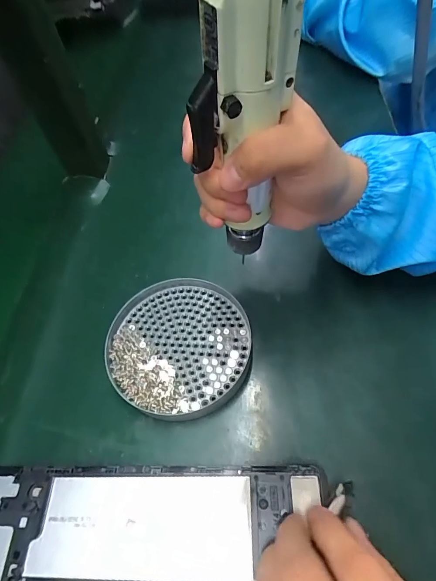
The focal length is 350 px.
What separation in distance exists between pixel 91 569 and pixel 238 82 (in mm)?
273

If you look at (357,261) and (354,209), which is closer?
(354,209)

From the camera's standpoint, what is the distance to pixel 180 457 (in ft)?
0.81

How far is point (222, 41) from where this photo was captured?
0.14 m

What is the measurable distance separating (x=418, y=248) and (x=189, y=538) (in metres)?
0.24

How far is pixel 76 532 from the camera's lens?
0.22 metres

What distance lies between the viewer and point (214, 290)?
1.002 ft

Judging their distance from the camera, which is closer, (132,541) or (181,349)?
(132,541)

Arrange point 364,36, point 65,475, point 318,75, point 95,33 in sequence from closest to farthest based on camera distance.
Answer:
point 65,475 < point 364,36 < point 318,75 < point 95,33

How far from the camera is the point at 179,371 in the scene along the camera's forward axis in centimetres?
27.1

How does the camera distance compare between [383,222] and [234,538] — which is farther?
[383,222]

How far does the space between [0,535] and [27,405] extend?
8.8cm

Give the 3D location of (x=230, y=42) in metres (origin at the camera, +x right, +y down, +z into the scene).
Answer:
(0.005, -0.102, 0.144)

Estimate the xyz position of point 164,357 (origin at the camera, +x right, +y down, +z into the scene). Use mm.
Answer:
(-43, 53, 278)

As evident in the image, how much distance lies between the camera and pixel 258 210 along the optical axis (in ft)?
0.73

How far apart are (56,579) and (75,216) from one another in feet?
1.06

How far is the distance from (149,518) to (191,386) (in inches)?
3.38

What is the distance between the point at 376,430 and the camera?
0.25 m

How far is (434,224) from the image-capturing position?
24.5 centimetres

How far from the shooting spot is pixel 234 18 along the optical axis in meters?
0.14

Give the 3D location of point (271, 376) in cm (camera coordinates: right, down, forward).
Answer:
(4.2, 6.8, 27.4)

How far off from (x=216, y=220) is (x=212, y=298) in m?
0.10

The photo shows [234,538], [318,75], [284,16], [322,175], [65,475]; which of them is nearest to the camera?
[284,16]
